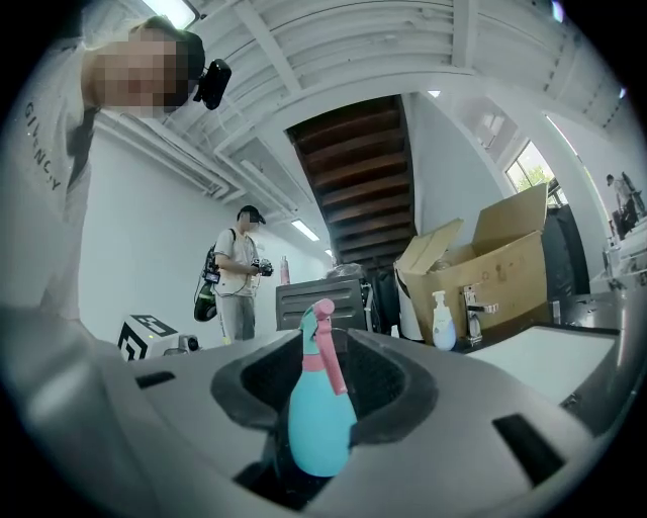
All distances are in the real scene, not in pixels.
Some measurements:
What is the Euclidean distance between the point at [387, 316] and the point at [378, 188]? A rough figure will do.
1.7 m
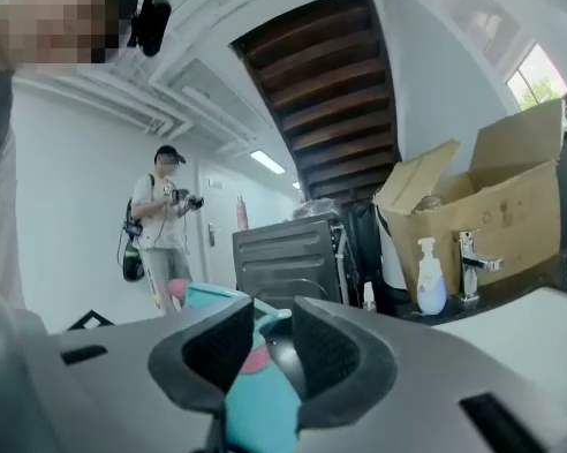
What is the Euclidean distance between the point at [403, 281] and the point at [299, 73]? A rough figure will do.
1.9 m
